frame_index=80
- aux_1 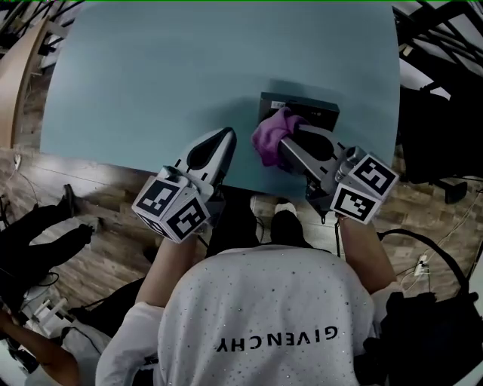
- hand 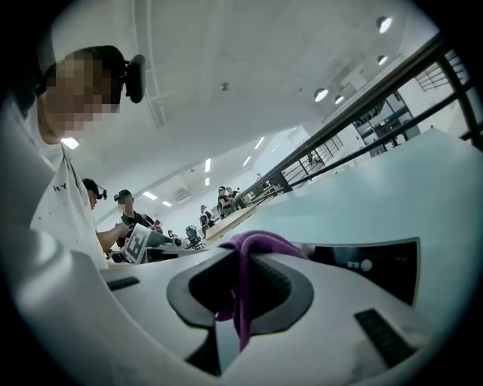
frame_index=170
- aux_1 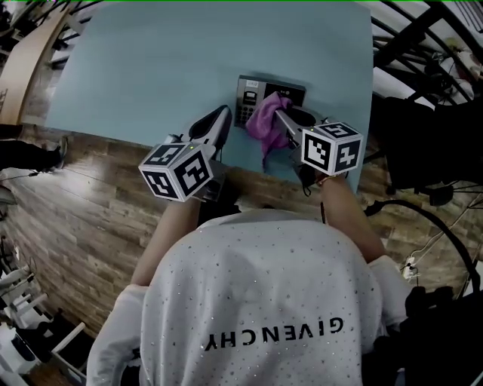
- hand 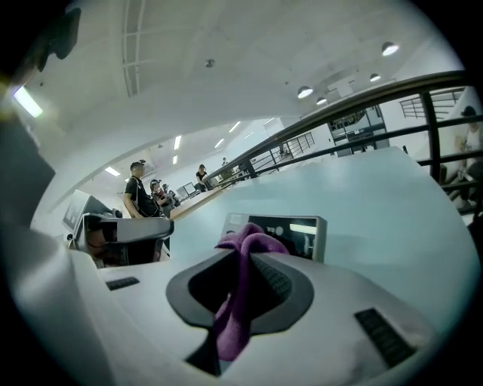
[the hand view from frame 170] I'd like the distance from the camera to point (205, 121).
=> I'd say 2.41 m.
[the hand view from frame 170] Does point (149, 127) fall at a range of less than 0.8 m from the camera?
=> no
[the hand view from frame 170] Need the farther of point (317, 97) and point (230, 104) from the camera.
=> Point (317, 97), it's more distant.
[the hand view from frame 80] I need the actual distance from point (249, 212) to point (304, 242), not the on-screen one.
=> Around 1.24 m.
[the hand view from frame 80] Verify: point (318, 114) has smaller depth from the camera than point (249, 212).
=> no
